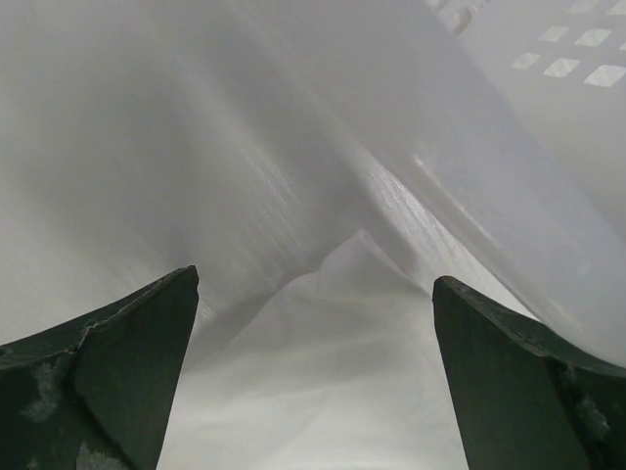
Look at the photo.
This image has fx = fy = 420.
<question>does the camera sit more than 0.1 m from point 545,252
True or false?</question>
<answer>true</answer>
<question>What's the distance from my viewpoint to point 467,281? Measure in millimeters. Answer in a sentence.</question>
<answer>Along the camera's viewing axis, point 467,281 is 170 mm out.</answer>
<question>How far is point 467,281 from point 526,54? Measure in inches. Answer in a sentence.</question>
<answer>Point 467,281 and point 526,54 are 3.4 in apart.</answer>
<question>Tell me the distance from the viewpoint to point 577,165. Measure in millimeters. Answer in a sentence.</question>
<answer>The distance between the lens and point 577,165 is 159 mm.</answer>
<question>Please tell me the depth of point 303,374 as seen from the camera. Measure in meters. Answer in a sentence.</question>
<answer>Point 303,374 lies at roughly 0.177 m from the camera.</answer>
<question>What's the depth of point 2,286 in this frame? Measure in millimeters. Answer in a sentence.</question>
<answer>From the viewpoint of this photo, point 2,286 is 154 mm away.</answer>
